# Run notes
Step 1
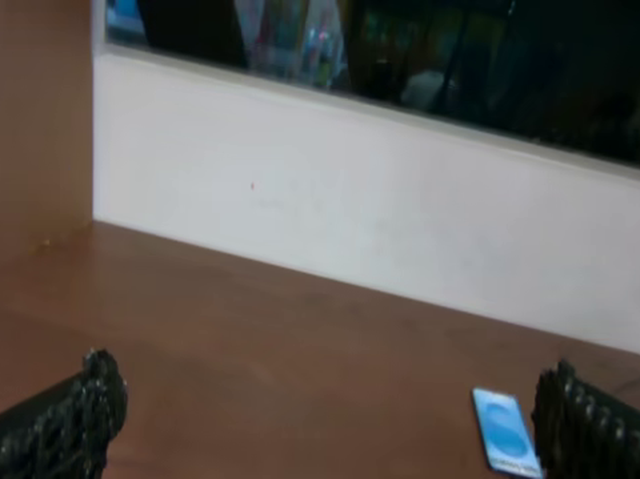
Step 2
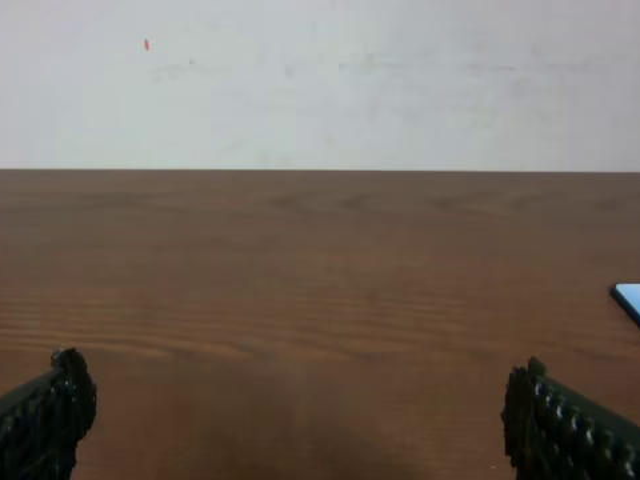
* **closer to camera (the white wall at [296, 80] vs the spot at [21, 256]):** The spot at [21, 256].
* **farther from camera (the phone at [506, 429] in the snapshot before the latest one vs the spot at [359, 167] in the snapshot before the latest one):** The spot at [359, 167] in the snapshot before the latest one.
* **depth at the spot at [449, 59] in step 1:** 82.2 centimetres.
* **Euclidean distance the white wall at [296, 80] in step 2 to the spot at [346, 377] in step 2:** 39.1 centimetres.
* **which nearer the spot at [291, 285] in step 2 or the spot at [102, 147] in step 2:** The spot at [291, 285] in step 2.
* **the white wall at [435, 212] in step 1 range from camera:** 87.9 centimetres.
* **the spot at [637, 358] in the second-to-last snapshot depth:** 91.3 centimetres.
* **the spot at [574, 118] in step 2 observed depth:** 58.9 centimetres.
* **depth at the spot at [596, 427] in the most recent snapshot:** 7.2 centimetres.
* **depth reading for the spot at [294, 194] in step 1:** 90.3 centimetres.
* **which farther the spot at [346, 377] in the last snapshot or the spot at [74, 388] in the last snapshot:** The spot at [346, 377] in the last snapshot.
